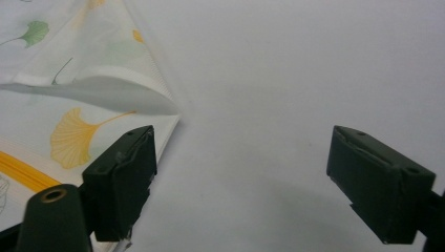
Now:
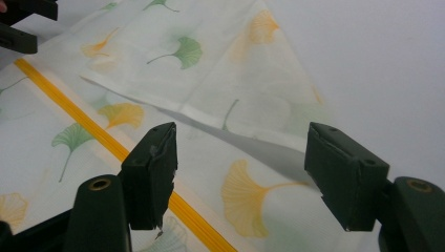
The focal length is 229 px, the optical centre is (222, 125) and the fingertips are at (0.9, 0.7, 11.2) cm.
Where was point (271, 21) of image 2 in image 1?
out of view
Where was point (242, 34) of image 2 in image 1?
[84, 5]
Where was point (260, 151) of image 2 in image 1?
[95, 96]
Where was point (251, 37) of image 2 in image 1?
[89, 5]
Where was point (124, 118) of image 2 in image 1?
out of view
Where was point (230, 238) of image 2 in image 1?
[54, 174]
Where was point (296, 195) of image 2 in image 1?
[124, 123]
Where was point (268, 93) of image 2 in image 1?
[96, 44]
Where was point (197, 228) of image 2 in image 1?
[20, 174]
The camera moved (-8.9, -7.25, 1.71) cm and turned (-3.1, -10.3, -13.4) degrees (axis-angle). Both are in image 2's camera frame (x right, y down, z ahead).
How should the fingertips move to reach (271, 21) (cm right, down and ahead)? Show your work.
Same point in image 1: out of view, so can't triangulate
Depth by eye ≈ 22.6 cm
Right of the camera ≈ 4.9 cm
Down from the camera ≈ -10.4 cm
Offset = (right, down, depth) − fingertips = (4.9, -10.4, 22.6) − (0.9, 0.7, 11.2) = (4.0, -11.1, 11.4) cm
If I closed now, would that point be between the fingertips? no
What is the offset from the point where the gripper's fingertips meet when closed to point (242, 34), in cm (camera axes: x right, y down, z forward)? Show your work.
Same point in image 1: (84, 5)
Lens distortion: small
Corrected for the turn = (84, 5) rotated by (3.1, 10.3, 13.4) degrees = (162, -24)
Parallax in x = 162 − 242 = -80 px
Pixels from centre = 162 − 222 = -60 px
Depth = (focal length × move right − pixels from centre × move ahead) / parallax = (229 × (-8.9) − (-60) × 1.71) / (-80) = (-2038.1 − (-102.6)) / (-80) = -1935.5 / (-80) = 24.2 cm
Right of the camera = (x − centre x) × depth / focal length = (242 − 222) × 24.2 / 229 = 2.1 cm
Down from the camera = (y − centre y) × depth / focal length = (34 − 125) × 24.2 / 229 = -9.6 cm
Offset = (right, down, depth) − fingertips = (2.1, -9.6, 24.2) − (0.9, 0.7, 11.2) = (1.2, -10.3, 13.0) cm
If I closed now, would that point be between the fingertips? no
